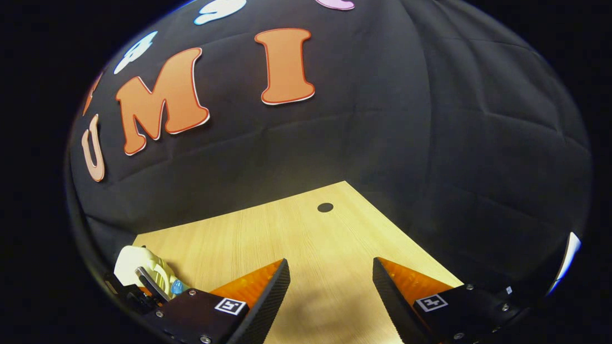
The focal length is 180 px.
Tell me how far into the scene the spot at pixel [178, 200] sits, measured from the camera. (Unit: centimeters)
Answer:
53.4
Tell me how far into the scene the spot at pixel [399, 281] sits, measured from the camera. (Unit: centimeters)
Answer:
8.6
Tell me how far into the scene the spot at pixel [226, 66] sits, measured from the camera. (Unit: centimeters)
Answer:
38.6
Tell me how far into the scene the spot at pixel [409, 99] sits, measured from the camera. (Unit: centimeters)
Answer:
48.7
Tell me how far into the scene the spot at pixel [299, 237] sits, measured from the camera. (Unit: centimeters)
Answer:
44.8
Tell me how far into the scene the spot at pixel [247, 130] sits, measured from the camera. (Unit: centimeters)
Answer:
50.3
